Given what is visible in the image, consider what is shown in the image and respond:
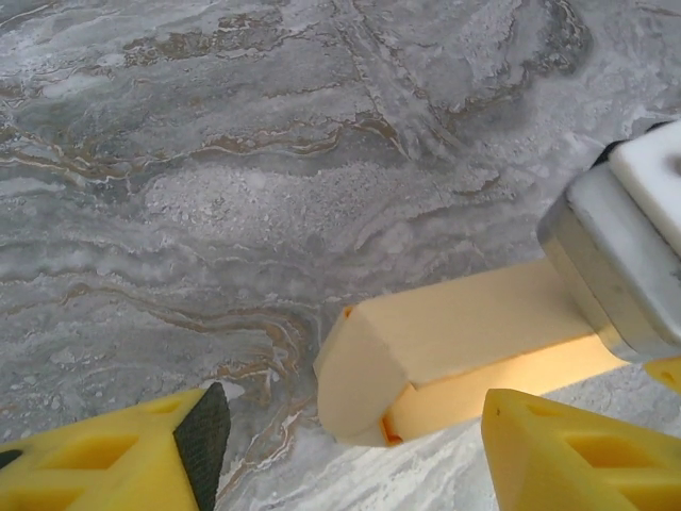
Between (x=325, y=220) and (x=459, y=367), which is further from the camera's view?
(x=325, y=220)

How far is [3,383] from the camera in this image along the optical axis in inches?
7.50

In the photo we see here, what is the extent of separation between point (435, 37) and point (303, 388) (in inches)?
11.54

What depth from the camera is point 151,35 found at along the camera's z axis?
0.964 ft

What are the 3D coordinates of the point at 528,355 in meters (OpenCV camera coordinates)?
(0.049, 0.026, 0.111)

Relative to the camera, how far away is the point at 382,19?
13.34 inches

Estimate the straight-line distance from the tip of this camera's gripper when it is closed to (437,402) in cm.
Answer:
2.9

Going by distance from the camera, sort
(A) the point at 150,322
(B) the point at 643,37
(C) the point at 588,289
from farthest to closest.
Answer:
(B) the point at 643,37 → (A) the point at 150,322 → (C) the point at 588,289

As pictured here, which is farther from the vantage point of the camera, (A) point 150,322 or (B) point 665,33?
(B) point 665,33

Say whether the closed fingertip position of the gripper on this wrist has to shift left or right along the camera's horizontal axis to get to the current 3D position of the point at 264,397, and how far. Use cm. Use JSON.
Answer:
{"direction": "left", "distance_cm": 4.1}

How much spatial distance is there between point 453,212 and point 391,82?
4.51 inches

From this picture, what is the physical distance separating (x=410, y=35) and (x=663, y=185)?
0.303 m

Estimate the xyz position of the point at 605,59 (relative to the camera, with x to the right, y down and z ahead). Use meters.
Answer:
(0.229, -0.173, 0.363)

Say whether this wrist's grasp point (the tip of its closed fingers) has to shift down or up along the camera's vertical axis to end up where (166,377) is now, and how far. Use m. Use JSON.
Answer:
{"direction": "down", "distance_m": 0.024}

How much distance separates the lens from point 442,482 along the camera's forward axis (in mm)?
201

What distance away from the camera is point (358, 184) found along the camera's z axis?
0.876 feet

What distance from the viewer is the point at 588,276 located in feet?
0.308

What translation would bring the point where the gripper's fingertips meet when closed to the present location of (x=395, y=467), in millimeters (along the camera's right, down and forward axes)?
(23, 67, 108)

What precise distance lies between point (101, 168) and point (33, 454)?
0.725 ft

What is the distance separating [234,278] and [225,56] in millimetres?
170

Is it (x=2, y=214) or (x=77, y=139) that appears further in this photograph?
(x=77, y=139)

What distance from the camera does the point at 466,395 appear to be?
112 millimetres

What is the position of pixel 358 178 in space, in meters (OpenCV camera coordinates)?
(0.008, -0.050, 0.269)

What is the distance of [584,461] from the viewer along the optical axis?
6.0 cm

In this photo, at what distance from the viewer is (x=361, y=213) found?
25.8 cm

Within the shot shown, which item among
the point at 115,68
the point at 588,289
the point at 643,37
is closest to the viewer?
the point at 588,289
